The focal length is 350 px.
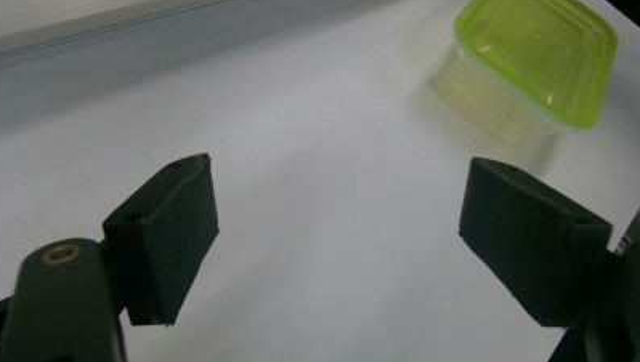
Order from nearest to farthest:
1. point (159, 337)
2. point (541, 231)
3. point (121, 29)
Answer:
1. point (541, 231)
2. point (159, 337)
3. point (121, 29)

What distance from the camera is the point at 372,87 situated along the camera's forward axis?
251 mm

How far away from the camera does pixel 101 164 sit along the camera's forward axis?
170 millimetres

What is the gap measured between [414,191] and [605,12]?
0.395m

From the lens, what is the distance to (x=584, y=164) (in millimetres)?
282

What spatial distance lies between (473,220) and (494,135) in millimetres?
191

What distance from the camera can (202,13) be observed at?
23.4 cm

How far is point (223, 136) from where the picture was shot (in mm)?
197

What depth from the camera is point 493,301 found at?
0.201 meters

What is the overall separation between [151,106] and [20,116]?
6.0 cm

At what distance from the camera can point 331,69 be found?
0.808 ft

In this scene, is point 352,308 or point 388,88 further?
point 388,88

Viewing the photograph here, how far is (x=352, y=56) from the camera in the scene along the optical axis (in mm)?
259

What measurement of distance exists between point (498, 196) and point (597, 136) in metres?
0.290

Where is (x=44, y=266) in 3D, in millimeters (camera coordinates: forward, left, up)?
(64, 52, -16)

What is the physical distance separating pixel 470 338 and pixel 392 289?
51 millimetres

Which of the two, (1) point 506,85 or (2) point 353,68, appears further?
(2) point 353,68

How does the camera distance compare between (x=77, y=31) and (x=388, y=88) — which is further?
(x=388, y=88)

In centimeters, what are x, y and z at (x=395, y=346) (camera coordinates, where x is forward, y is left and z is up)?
(17.3, -3.8, -8.3)

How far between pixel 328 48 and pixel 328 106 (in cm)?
5.3

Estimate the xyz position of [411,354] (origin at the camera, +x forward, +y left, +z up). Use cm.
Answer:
(17.3, -4.6, -8.7)

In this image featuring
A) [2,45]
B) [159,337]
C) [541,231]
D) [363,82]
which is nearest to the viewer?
[541,231]

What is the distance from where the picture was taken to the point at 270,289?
0.167m
